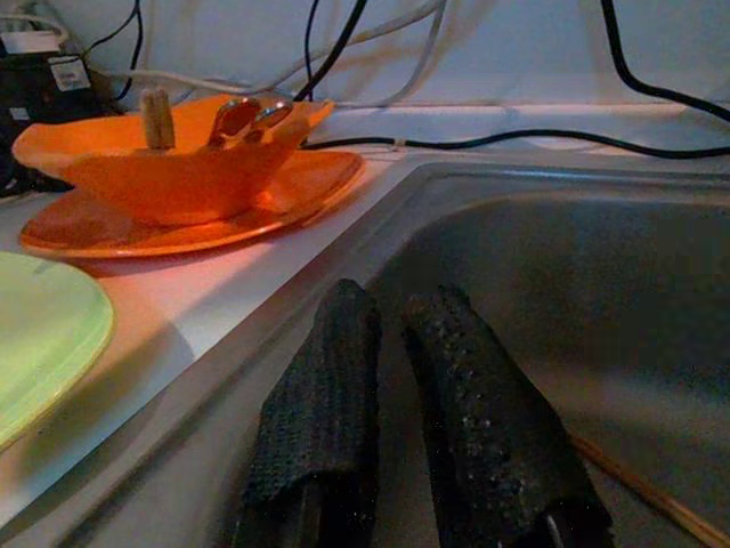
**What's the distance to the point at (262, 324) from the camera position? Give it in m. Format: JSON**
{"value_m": 0.185}

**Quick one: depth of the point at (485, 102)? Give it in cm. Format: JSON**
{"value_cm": 40.1}

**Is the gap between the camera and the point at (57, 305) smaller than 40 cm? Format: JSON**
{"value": true}

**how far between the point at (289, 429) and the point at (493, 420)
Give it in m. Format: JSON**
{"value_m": 0.028}

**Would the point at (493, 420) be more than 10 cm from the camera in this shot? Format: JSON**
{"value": false}

